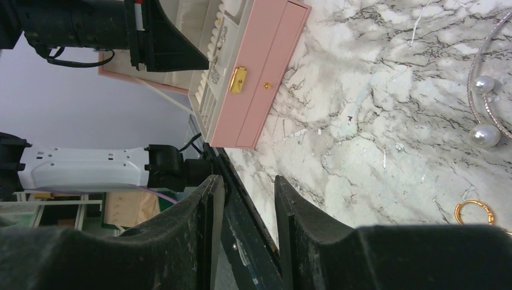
Relative to the end effector, the pearl seen at (484, 134) falls on the right.
The approach depth from the fingertips to the pearl seen at (484, 134) is about 2.7 centimetres.
